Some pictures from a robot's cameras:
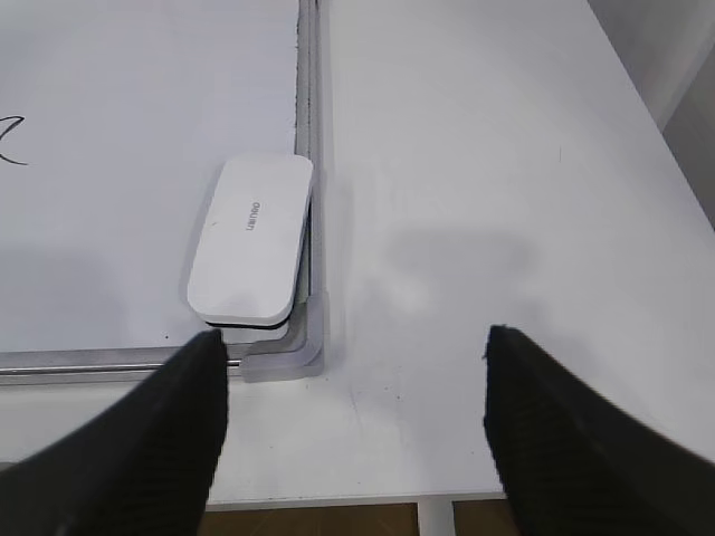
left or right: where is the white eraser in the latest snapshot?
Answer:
left
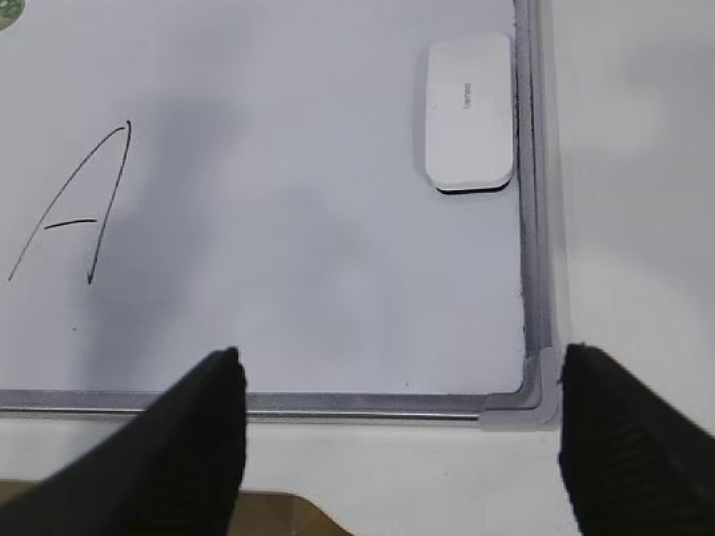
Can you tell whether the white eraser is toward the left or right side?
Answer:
right
